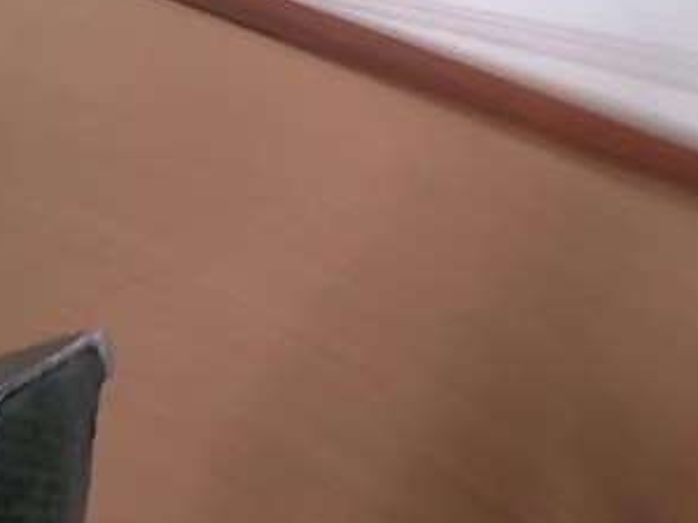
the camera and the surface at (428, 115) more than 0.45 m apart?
no
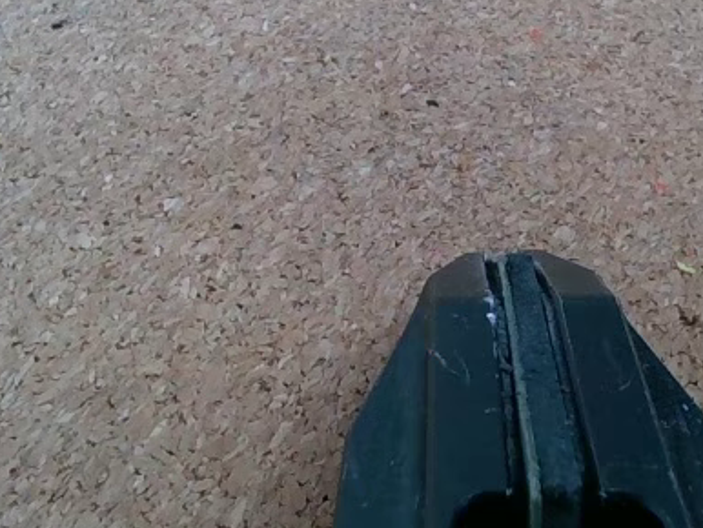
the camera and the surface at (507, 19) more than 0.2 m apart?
no
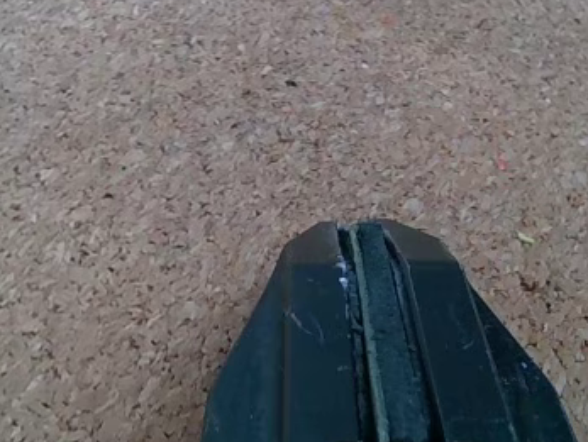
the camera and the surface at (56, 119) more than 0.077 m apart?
yes
